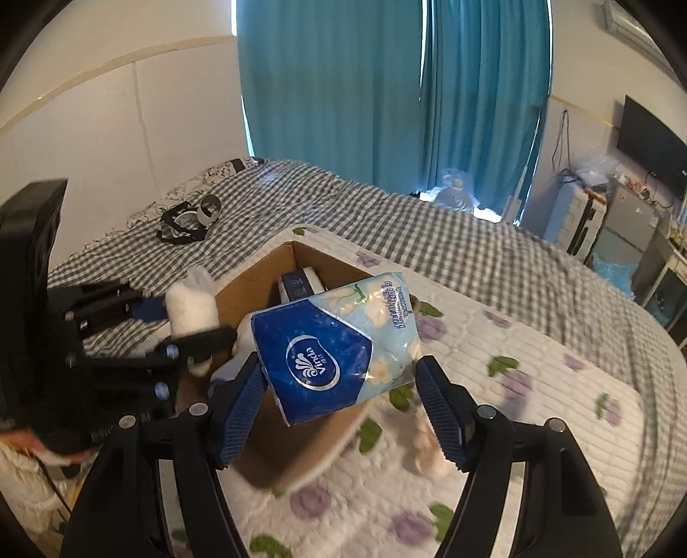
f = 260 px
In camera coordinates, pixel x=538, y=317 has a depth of 13 inches.
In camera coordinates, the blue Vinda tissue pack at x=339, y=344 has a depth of 4 inches.
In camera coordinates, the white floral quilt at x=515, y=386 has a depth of 10 inches.
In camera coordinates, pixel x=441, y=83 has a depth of 57 inches.
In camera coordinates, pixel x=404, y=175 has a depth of 71 inches.
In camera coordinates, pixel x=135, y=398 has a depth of 3 inches.
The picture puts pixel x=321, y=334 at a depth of 4 inches.
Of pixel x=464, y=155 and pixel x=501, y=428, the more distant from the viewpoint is pixel x=464, y=155.
